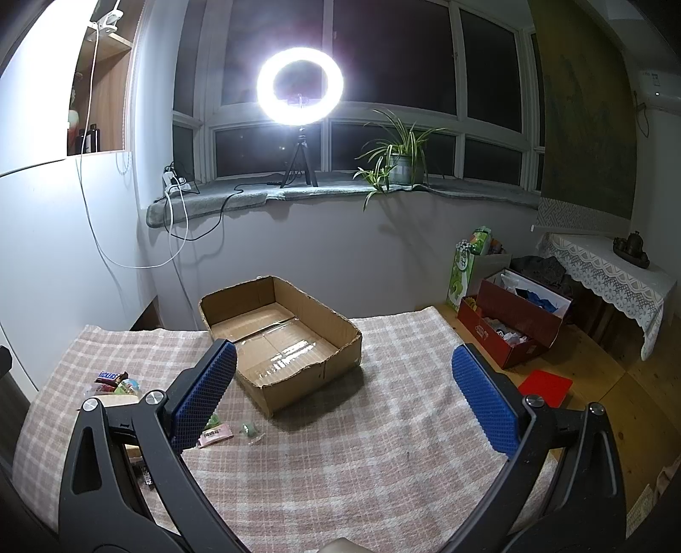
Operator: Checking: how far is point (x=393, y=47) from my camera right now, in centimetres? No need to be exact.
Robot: 115 cm
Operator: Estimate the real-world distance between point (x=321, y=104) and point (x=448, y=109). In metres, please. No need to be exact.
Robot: 1.14 m
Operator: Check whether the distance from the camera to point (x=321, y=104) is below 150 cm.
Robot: yep
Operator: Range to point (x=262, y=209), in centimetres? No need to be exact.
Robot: 73 cm
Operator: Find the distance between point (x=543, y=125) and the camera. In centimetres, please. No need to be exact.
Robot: 135 cm
